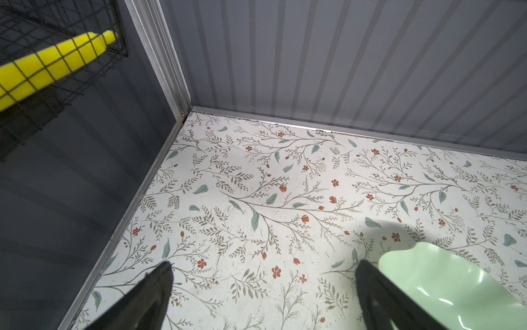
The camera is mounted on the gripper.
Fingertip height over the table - 25 centimeters.
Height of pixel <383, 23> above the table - 22 centimeters.
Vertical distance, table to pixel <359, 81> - 11 centimeters.
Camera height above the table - 35 centimeters.
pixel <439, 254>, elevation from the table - 6 centimeters.
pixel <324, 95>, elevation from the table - 6 centimeters.
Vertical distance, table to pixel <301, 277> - 0 centimeters.
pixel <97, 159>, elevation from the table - 8 centimeters.
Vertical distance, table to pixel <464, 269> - 5 centimeters.
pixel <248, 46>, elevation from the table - 15 centimeters.
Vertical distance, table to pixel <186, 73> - 8 centimeters.
